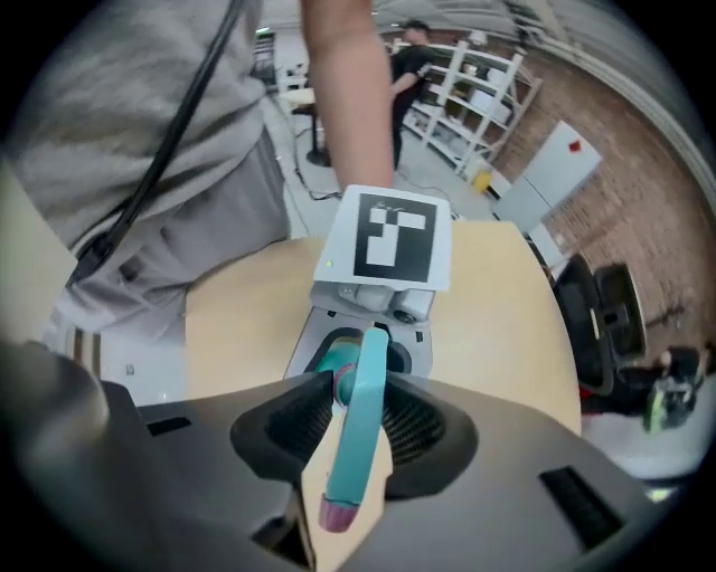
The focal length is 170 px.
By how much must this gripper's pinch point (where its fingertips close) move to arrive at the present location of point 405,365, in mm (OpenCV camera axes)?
(50, 13, 33)

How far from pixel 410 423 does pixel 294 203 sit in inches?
68.73

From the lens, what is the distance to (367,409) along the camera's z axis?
7.2 centimetres

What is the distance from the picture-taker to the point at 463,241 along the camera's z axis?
14.71 inches

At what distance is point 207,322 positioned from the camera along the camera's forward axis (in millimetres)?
225

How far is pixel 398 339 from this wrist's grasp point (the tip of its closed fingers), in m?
0.055

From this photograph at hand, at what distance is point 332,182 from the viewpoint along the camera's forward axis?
1.599m

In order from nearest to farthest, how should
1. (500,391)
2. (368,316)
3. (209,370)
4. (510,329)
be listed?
1. (368,316)
2. (209,370)
3. (500,391)
4. (510,329)

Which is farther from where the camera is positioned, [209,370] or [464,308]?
[464,308]

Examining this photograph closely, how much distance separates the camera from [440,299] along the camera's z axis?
303 millimetres

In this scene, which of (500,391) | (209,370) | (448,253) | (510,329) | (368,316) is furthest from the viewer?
(510,329)

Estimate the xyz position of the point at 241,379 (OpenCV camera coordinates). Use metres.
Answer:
(-0.172, 0.131, 0.206)

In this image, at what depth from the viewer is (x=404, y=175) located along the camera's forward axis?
183.0cm

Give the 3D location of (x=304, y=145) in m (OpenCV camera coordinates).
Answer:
(-0.734, -2.057, 1.888)

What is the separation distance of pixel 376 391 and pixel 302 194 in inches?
71.50

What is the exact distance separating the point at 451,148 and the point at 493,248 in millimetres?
3196

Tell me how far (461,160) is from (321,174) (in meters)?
2.069

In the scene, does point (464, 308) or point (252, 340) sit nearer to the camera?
point (252, 340)

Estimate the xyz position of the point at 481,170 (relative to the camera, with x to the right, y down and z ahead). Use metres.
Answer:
(1.800, -1.756, 1.801)

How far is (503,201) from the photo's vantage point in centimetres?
158.4

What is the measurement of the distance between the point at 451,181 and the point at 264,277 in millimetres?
2734

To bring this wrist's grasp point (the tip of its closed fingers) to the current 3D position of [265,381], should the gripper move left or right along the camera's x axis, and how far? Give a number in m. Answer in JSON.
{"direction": "left", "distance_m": 0.125}

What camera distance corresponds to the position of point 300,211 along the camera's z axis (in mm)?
1411

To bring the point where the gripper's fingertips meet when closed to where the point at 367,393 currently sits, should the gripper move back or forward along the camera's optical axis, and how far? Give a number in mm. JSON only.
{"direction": "back", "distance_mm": 31}

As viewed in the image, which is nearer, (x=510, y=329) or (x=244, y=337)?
(x=244, y=337)

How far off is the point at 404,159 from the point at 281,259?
8.746 feet

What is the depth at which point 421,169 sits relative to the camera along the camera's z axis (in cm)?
196.7
